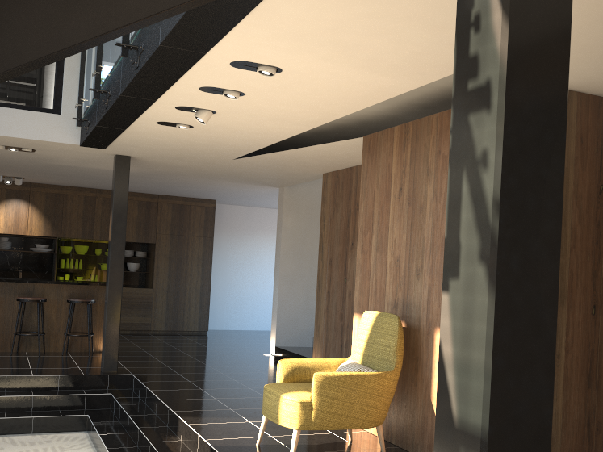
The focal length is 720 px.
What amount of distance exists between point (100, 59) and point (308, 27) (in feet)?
10.2

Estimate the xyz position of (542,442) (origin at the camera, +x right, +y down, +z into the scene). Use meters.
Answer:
(0.49, 0.44, 1.41)

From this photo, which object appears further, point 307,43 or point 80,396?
point 80,396

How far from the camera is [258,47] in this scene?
425 cm

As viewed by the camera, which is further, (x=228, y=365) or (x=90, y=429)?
(x=228, y=365)

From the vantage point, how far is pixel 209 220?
1445 centimetres

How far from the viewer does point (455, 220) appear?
150cm

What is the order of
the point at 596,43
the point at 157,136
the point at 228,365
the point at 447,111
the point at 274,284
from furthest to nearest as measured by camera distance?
the point at 274,284
the point at 228,365
the point at 157,136
the point at 447,111
the point at 596,43

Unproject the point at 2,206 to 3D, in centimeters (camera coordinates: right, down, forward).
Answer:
(-531, -34, 1302)

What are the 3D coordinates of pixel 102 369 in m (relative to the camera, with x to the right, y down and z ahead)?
(-2.45, 1.77, 8.89)

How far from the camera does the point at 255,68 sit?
469 centimetres

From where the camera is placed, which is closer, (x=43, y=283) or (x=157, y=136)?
(x=157, y=136)

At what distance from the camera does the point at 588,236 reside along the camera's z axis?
15.5 feet

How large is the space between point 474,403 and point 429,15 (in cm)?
257

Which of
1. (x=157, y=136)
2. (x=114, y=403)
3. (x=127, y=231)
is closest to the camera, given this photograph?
(x=157, y=136)

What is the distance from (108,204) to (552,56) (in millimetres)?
12948

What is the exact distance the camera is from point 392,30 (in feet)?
12.4

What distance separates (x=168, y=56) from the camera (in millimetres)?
4524

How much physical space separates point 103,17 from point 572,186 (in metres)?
3.54

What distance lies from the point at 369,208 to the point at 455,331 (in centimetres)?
511

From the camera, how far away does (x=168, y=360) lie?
403 inches

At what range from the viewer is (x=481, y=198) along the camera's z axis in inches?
56.2

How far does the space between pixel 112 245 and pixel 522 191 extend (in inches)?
316
